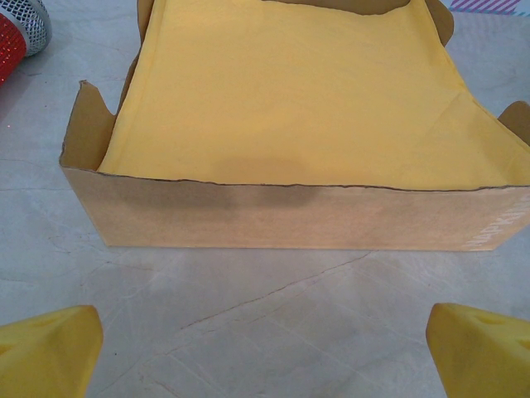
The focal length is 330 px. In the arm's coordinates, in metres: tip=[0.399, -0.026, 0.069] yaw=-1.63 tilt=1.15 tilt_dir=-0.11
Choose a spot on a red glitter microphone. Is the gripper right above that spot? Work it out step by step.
Red glitter microphone: at (25, 20)
Going straight down, the gripper lands at: (249, 366)
Error right in the image ≈ -0.155 m
Error up in the image ≈ 0.195 m
Image right, in the arm's axes = (cos(yaw), sin(yaw)) = (cos(-1.63), sin(-1.63)) = (-0.059, -0.998)
Image up, in the arm's axes = (-sin(yaw), cos(yaw)) = (0.998, -0.059)
Move = error right × image right + error up × image up = -0.155 × (-0.059, -0.998) + 0.195 × (0.998, -0.059) = (0.204, 0.143) m
Target = tip + move = (0.399, -0.026) + (0.204, 0.143) = (0.603, 0.117) m
Length of the move = √(0.204² + 0.143²) = 0.249 m
Lined up (within 0.02 m)? 0.249 ≥ 0.02, so no
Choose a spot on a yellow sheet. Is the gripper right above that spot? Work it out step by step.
Yellow sheet: at (252, 91)
Going straight down, the gripper lands at: (249, 366)
Error right in the image ≈ -0.003 m
Error up in the image ≈ 0.141 m
Image right, in the arm's axes = (cos(yaw), sin(yaw)) = (cos(-1.63), sin(-1.63)) = (-0.059, -0.998)
Image up, in the arm's axes = (-sin(yaw), cos(yaw)) = (0.998, -0.059)
Move = error right × image right + error up × image up = -0.003 × (-0.059, -0.998) + 0.141 × (0.998, -0.059) = (0.141, -0.005) m
Target = tip + move = (0.399, -0.026) + (0.141, -0.005) = (0.540, -0.031) m
Length of the move = √(0.141² + (-0.005)²) = 0.141 m
Lined up (within 0.02 m)? 0.141 ≥ 0.02, so no
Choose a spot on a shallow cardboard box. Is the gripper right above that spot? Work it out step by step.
Shallow cardboard box: at (135, 211)
Going straight down, the gripper lands at: (249, 366)
Error right in the image ≈ -0.049 m
Error up in the image ≈ 0.047 m
Image right, in the arm's axes = (cos(yaw), sin(yaw)) = (cos(-1.63), sin(-1.63)) = (-0.059, -0.998)
Image up, in the arm's axes = (-sin(yaw), cos(yaw)) = (0.998, -0.059)
Move = error right × image right + error up × image up = -0.049 × (-0.059, -0.998) + 0.047 × (0.998, -0.059) = (0.050, 0.046) m
Target = tip + move = (0.399, -0.026) + (0.050, 0.046) = (0.449, 0.020) m
Length of the move = √(0.050² + 0.046²) = 0.068 m
Lined up (within 0.02 m)? 0.068 ≥ 0.02, so no
